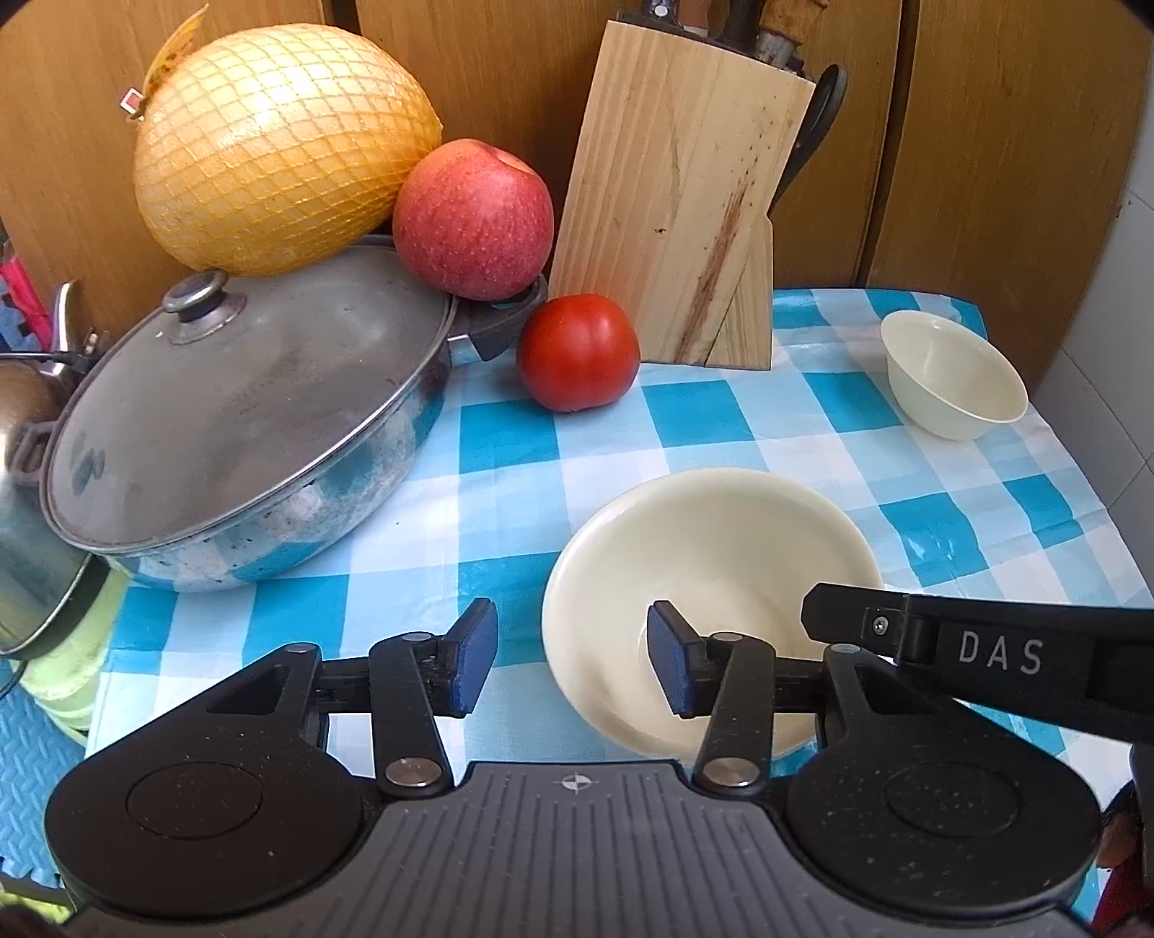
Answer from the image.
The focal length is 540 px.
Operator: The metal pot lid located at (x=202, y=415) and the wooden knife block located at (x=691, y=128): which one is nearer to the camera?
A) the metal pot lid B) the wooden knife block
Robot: A)
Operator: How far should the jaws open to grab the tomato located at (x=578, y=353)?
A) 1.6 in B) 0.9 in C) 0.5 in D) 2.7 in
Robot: D)
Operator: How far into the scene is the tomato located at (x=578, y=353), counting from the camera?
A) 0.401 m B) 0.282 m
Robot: B)
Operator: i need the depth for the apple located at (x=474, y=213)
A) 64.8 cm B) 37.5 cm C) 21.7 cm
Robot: C)
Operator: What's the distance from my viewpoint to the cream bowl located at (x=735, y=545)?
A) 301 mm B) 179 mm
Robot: B)
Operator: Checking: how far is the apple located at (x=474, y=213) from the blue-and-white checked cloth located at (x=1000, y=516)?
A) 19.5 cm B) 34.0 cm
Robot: B)
